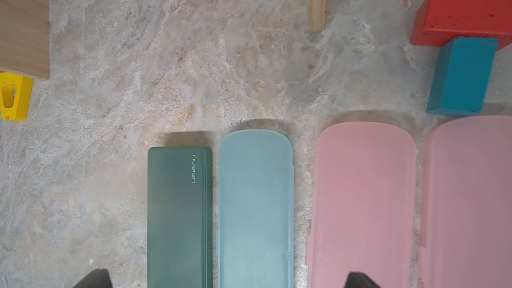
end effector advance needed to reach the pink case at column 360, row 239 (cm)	9.9
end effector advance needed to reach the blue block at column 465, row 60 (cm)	12.2
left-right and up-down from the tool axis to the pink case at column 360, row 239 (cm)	right by 11.8, down by 8.6
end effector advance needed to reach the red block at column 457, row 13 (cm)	13.5
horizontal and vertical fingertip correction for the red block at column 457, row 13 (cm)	right by 16.4, up by 8.4
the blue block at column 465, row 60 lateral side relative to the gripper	right
